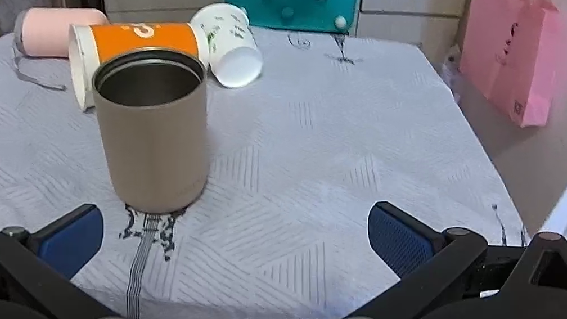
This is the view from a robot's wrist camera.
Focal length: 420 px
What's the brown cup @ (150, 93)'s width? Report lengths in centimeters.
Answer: 7.1 cm
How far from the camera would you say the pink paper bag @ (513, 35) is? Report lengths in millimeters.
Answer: 802 mm
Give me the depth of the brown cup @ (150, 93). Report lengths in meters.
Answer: 0.309 m
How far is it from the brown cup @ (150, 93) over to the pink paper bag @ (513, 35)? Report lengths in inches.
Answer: 34.7 in
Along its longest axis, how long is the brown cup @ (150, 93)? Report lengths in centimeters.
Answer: 12.2 cm
